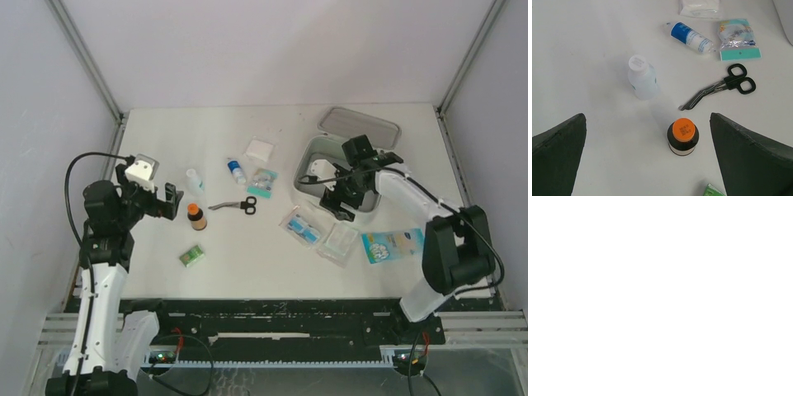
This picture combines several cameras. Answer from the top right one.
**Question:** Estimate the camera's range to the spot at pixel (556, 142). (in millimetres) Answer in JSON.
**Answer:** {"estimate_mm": 100}

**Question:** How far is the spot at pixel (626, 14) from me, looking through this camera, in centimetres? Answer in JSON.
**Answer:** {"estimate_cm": 47.3}

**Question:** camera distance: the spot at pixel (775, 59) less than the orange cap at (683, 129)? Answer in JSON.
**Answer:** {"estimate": false}

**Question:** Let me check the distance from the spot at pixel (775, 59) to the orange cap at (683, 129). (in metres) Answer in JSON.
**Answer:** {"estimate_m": 0.259}

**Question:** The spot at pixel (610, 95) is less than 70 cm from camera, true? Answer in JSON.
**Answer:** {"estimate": true}

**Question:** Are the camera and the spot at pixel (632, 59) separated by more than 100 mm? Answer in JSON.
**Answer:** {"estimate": true}

